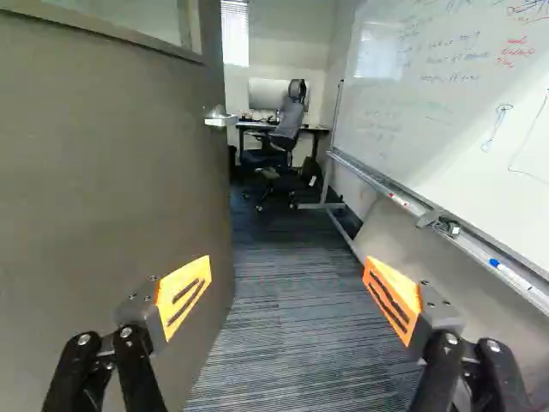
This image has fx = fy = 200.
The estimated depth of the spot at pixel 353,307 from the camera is 123.6 cm.
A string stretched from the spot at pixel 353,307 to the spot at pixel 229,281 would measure 75.9 cm.
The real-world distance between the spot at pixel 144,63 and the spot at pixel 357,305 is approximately 141.9 cm.
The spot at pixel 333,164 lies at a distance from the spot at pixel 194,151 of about 227.4 cm.
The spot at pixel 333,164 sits 264.7 cm from the camera.
